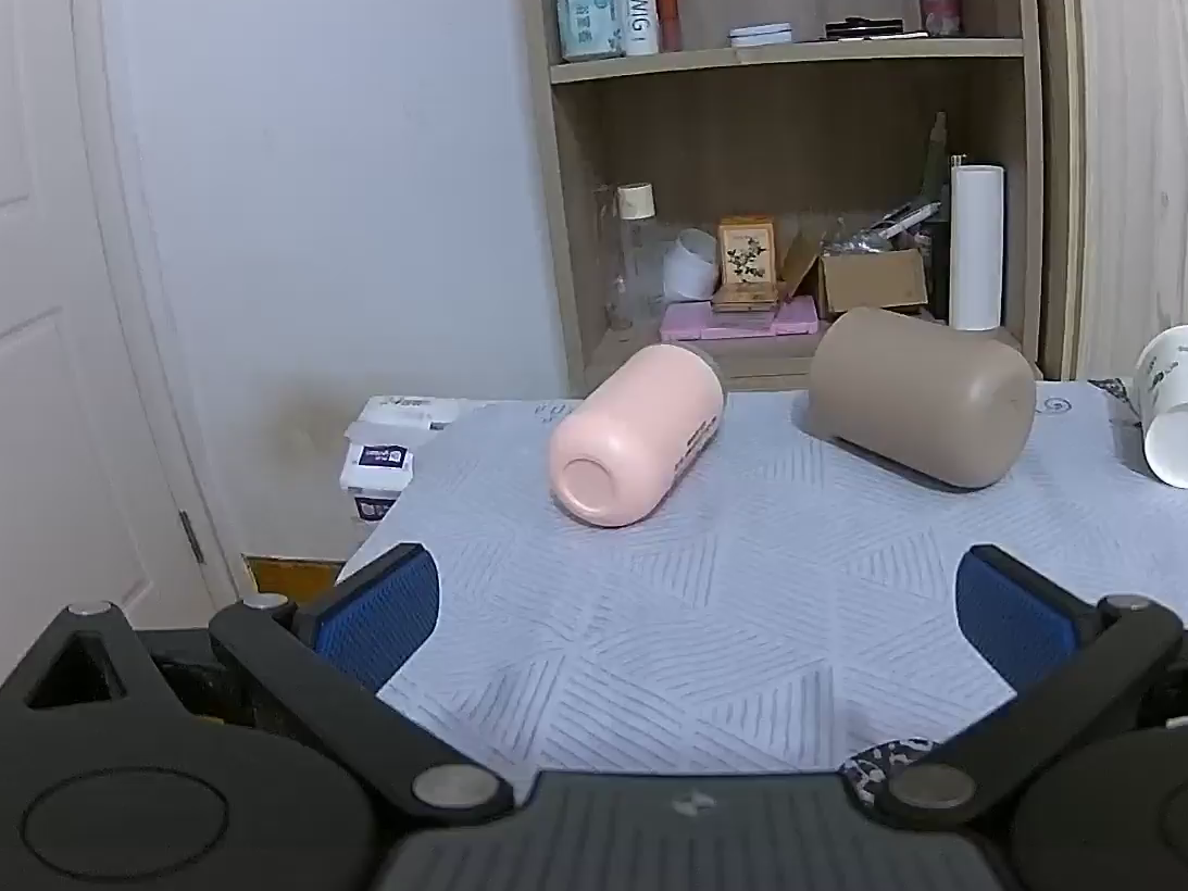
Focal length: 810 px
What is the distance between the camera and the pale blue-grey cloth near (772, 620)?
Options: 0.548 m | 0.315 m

0.315 m

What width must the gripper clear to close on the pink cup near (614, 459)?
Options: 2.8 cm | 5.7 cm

5.7 cm

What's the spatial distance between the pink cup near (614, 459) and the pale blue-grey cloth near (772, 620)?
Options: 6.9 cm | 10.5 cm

10.5 cm

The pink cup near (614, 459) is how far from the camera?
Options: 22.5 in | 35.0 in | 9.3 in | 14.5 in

14.5 in

